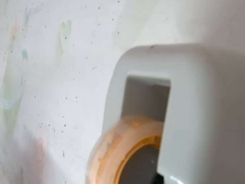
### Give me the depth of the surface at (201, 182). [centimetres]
That's 5.8 cm.

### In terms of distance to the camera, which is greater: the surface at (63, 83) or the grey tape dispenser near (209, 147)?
The surface at (63, 83) is the more distant one.

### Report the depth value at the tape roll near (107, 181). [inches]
2.9 in or so.

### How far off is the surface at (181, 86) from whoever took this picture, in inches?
Estimated at 2.5 in.

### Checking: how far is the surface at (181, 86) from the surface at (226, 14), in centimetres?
About 6.5 cm.

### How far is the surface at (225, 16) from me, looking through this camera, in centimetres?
Roughly 10.8 cm from the viewpoint.

